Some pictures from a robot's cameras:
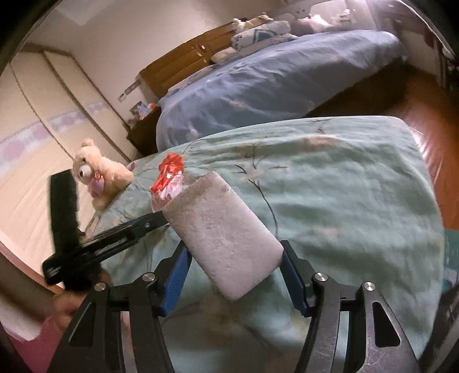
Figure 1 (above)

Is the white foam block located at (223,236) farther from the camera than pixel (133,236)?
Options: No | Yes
No
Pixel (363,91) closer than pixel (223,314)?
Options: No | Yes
No
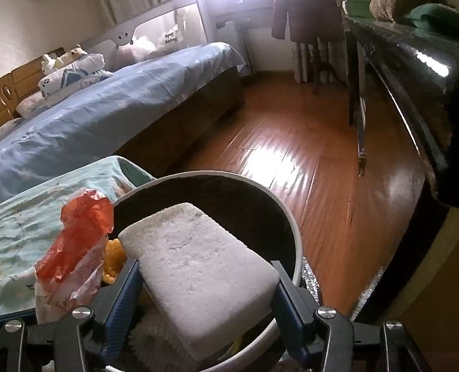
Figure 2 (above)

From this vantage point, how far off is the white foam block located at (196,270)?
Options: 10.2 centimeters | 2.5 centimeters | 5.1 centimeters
10.2 centimeters
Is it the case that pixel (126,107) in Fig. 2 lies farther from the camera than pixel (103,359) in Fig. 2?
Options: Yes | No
Yes
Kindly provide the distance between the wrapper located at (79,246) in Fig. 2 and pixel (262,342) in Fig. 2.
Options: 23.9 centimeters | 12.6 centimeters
12.6 centimeters
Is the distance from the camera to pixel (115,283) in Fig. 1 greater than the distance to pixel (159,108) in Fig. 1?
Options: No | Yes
No
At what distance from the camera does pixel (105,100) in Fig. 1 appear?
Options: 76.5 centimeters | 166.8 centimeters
166.8 centimeters
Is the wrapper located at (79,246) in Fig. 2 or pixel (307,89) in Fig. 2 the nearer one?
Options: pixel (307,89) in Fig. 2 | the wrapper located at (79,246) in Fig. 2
the wrapper located at (79,246) in Fig. 2
